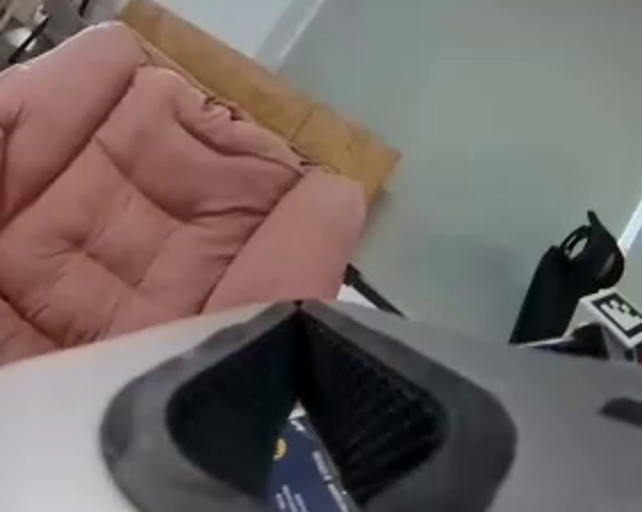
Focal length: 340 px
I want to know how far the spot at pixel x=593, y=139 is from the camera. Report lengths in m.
Its depth is about 1.053 m.
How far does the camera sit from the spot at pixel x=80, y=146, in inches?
18.0 in.
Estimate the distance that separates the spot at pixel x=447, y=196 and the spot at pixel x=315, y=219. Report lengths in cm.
About 87.7 cm, straight-line.
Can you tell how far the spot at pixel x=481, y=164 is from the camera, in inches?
Somewhere near 47.4 in.
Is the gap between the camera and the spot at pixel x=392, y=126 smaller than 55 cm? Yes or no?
No
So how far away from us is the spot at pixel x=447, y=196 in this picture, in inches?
I'd say 49.7 in.
